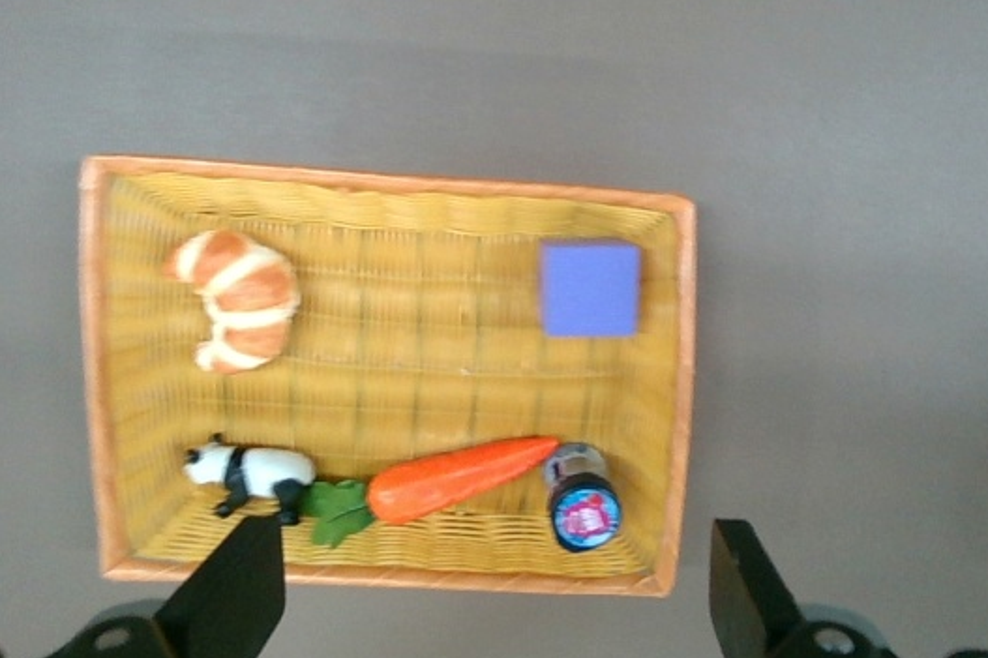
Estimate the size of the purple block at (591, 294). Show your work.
True size ~ 6.4 cm
Edge pixels: (591, 240), (591, 336)
Size in the image = 336 - 240 = 96 px
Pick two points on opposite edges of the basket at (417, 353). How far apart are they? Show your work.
True size ~ 39.9 cm
Edge pixels: (86, 366), (691, 386)
Size in the image = sqrt((691 - 86)**2 + (386 - 366)**2) = 605 px
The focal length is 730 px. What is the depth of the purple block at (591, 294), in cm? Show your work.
Distance = focal length * true size / size in the image = 730 * 6.4 / 96 = 48.7 cm
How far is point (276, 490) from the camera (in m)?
0.514
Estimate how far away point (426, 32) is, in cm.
52.0
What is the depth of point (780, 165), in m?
0.551
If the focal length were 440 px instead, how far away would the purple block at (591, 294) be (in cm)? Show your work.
Distance = focal length * true size / size in the image = 440 * 6.4 / 96 = 29.3 cm
